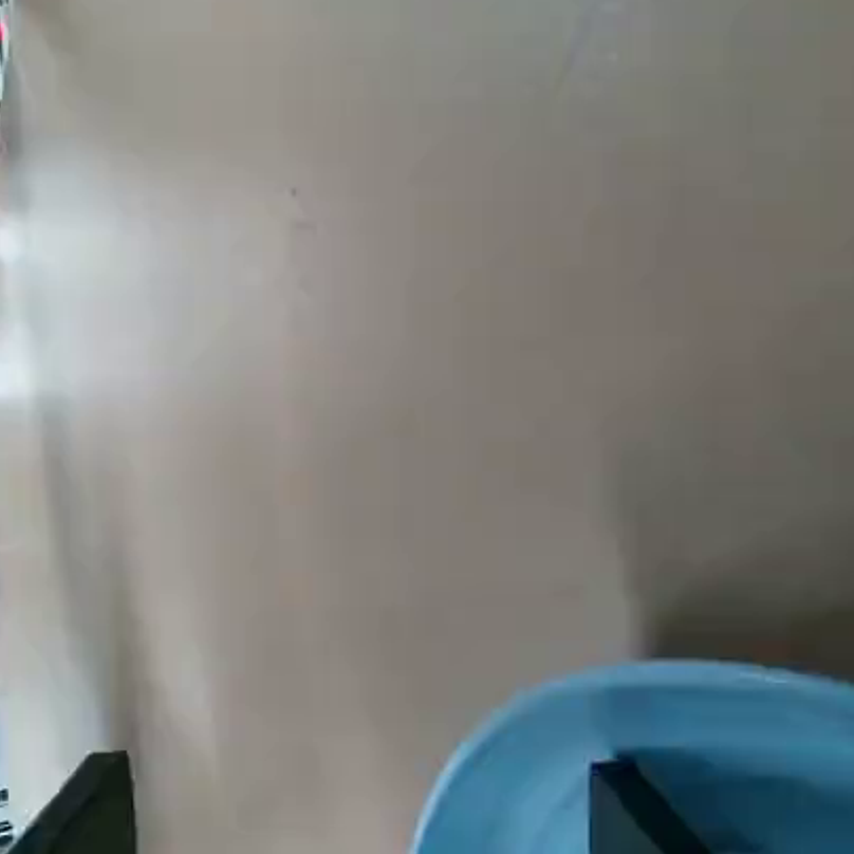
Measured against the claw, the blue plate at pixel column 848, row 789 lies right.
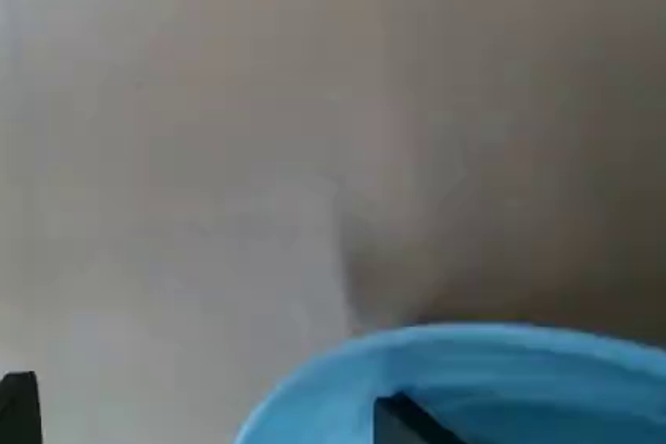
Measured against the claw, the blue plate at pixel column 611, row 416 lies right.
